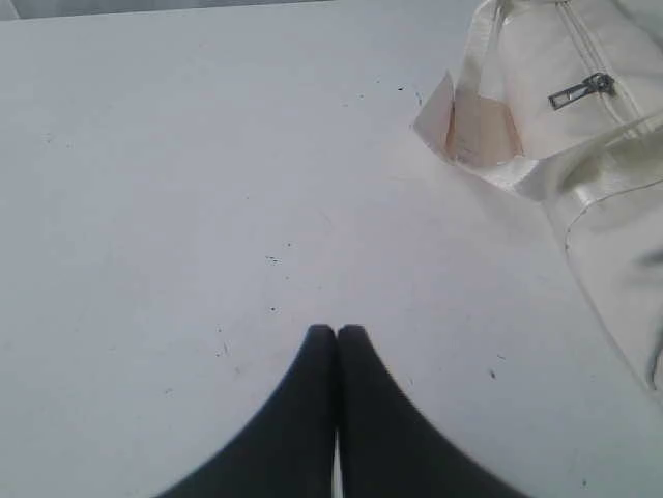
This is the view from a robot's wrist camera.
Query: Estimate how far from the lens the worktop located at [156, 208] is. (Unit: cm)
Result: 34 cm
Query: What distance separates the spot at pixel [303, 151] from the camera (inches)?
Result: 15 in
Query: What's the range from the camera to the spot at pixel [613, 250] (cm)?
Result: 27 cm
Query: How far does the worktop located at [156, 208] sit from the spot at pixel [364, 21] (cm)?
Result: 35 cm
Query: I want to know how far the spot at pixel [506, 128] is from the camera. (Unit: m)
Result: 0.40 m
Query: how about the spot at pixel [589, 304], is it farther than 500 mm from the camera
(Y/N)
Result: N
